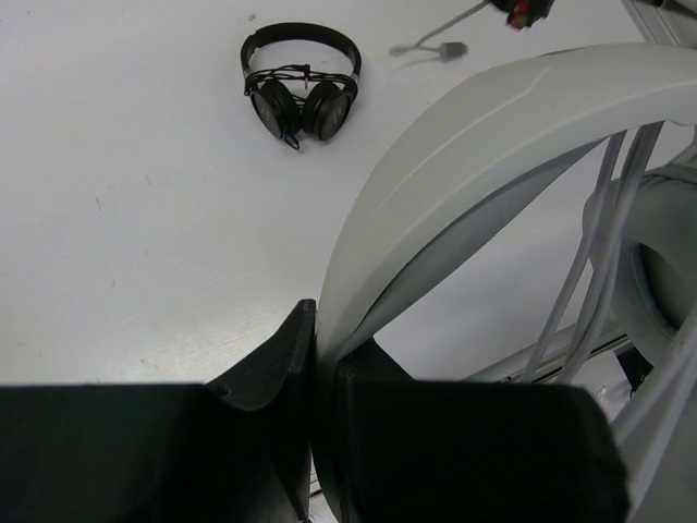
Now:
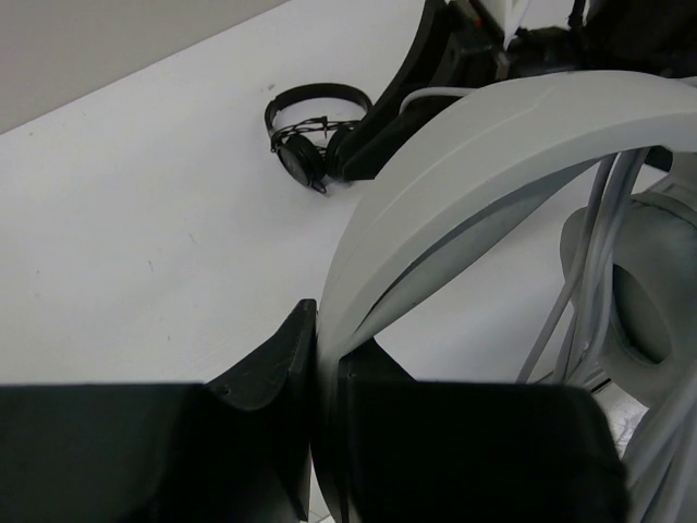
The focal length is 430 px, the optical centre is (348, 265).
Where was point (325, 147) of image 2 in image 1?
[304, 98]
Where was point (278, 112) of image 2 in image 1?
[256, 50]
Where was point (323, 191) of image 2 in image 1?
[297, 146]
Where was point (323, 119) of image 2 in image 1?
[306, 67]
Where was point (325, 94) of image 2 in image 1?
[310, 36]
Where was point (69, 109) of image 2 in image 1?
[7, 1]
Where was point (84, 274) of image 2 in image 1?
[21, 202]
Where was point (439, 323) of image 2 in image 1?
hidden
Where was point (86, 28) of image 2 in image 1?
out of view
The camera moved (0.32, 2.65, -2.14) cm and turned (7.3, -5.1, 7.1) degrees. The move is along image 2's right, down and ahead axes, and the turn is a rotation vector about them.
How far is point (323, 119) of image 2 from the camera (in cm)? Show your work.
In image 1: (306, 67)
Lens distortion: small
Without the rotation = (306, 67) rotated by (-7.3, 5.1, -7.1) degrees = (326, 135)
Shift in y = 135 - 119 = 16 px
Pixels from centre = 135 - 265 = -130 px
Depth = (focal length × move down - pixels from centre × move ahead) / shift = (430 × 2.65 - (-130) × (-2.14)) / 16 = (1139.5 - 278.2) / 16 = 861.3 / 16 = 53.8 cm
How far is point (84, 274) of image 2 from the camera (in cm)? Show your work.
In image 1: (21, 202)
Lens distortion: small
Without the rotation = (21, 202) rotated by (-7.3, 5.1, -7.1) degrees = (77, 295)
Shift in y = 295 - 274 = 21 px
Pixels from centre = 295 - 265 = 30 px
Depth = (focal length × move down - pixels from centre × move ahead) / shift = (430 × 2.65 - 30 × (-2.14)) / 21 = (1139.5 - (-64.2)) / 21 = 1203.7 / 21 = 57.3 cm
